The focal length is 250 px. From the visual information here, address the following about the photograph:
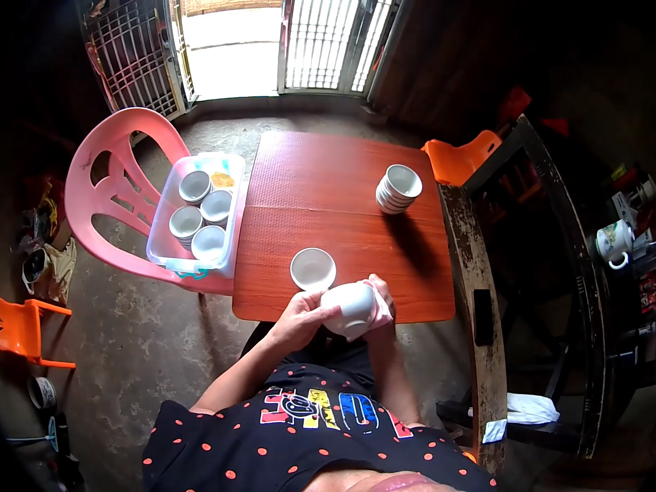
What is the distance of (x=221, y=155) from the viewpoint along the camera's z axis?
654mm

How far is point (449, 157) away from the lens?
1.248 metres

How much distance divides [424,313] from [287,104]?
1.521 metres

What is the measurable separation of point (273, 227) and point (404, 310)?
39.4 cm

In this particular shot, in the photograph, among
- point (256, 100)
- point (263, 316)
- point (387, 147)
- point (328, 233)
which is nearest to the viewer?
point (263, 316)

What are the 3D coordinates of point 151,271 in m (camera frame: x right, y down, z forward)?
(-0.548, 0.078, 0.638)

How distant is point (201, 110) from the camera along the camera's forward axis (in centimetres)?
136.2

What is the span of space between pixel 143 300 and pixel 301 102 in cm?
152.3

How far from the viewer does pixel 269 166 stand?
0.699 metres

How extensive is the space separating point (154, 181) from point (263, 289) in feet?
4.630

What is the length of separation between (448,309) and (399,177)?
0.373 m

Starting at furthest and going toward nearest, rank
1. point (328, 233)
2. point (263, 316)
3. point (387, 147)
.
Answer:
point (387, 147) → point (328, 233) → point (263, 316)

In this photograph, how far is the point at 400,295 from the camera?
0.629m

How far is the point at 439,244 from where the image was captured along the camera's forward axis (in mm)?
688

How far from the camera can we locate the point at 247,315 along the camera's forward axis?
1.787 ft

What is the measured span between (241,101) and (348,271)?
145.0 centimetres

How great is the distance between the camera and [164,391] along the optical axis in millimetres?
829

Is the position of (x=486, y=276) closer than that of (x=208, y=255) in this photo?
No

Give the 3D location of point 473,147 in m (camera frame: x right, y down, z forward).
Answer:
(0.816, -0.562, 1.174)

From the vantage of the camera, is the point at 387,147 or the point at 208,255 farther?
the point at 387,147

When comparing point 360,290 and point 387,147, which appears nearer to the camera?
point 360,290

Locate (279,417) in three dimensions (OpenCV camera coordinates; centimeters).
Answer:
(-6.1, 20.5, 24.8)

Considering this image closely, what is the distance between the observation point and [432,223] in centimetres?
70.2
